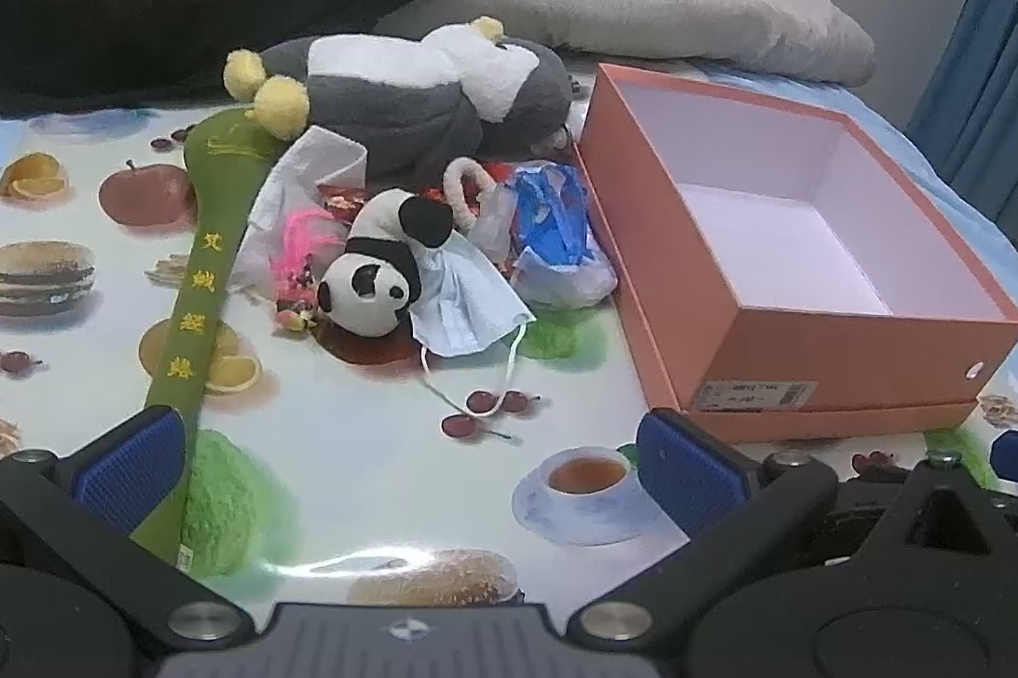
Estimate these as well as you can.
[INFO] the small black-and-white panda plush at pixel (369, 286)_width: 5.6 cm
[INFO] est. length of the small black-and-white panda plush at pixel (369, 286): 10.0 cm
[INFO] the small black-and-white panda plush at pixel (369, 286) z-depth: 43.6 cm
